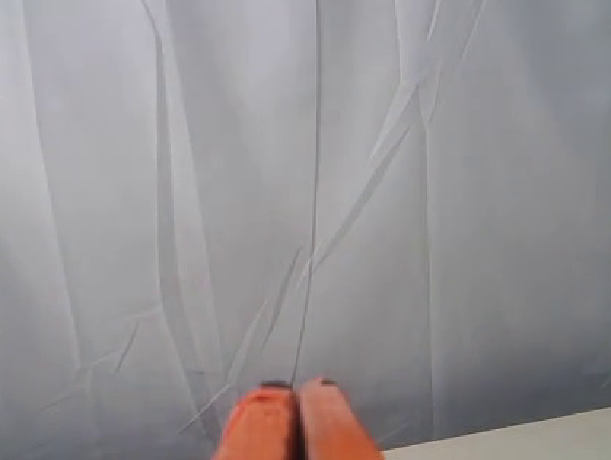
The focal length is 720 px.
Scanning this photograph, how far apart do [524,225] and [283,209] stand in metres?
0.298

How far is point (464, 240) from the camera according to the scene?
2.801 feet

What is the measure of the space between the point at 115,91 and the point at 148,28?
69mm

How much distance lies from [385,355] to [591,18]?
45.5 centimetres

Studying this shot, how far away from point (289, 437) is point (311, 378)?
2.498ft

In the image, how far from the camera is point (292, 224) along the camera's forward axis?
2.612 feet

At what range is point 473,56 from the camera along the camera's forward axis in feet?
2.661

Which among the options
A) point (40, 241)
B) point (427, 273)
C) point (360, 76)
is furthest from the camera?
point (427, 273)

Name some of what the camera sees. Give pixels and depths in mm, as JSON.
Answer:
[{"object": "white curtain", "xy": [264, 143], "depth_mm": 768}]

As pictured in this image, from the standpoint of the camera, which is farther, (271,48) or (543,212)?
(543,212)

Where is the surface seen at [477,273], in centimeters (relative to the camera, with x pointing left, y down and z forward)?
(-20.7, 5.3, 86.8)

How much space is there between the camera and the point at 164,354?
78.6 centimetres

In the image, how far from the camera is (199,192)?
75.7 centimetres

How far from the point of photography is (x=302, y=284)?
0.814 meters

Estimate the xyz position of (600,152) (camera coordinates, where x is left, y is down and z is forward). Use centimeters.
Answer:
(-35.2, -9.2, 87.4)

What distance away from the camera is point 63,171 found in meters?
0.715

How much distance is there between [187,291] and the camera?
0.778 metres

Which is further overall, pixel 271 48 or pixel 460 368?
pixel 460 368
